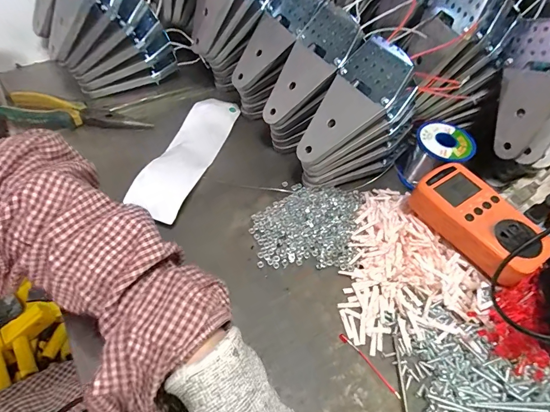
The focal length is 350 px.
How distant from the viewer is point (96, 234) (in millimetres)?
204

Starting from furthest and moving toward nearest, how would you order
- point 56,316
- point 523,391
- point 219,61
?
point 56,316 → point 219,61 → point 523,391

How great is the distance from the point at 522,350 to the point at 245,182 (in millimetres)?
321

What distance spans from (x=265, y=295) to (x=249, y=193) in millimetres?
129

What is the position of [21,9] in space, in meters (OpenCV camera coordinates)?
(-0.339, -0.263, 0.475)

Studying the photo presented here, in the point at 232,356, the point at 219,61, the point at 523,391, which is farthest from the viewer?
the point at 219,61

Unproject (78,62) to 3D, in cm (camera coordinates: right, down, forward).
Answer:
(-25.8, -18.8, 46.3)

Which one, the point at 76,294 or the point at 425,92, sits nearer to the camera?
the point at 76,294

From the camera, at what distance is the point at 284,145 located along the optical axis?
1.488 ft

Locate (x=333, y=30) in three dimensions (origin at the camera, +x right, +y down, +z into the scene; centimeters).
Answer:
(6.3, -19.0, 38.5)

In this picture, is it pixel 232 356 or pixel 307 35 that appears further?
pixel 307 35

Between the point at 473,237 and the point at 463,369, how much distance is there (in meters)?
0.120

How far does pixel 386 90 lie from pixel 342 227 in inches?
5.78

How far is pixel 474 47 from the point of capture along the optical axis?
14.37 inches

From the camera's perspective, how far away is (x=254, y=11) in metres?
0.446

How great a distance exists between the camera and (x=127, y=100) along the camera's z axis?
0.506 m

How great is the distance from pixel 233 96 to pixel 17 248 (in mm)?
389

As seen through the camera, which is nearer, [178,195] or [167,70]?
[178,195]

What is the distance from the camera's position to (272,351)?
319mm

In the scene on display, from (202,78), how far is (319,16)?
0.208 m

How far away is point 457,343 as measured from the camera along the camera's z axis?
0.320 metres

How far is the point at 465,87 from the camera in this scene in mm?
412

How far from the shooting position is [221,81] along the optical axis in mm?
521
